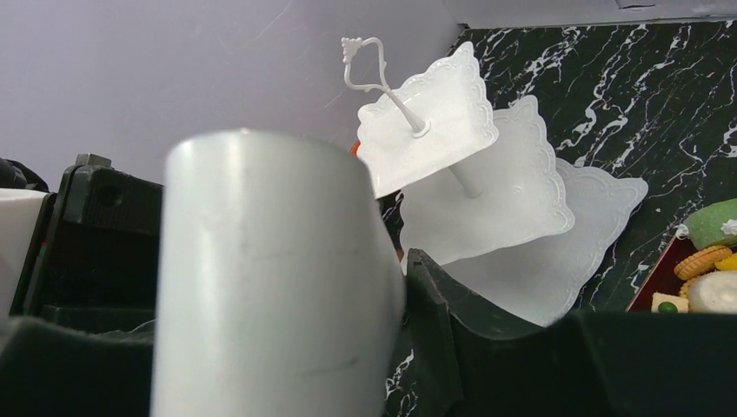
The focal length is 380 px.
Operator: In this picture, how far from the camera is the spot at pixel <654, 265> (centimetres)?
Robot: 39.6 centimetres
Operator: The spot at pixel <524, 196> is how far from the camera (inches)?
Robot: 15.9 inches
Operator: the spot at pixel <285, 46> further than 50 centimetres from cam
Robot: yes
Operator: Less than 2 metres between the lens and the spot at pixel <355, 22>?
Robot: yes
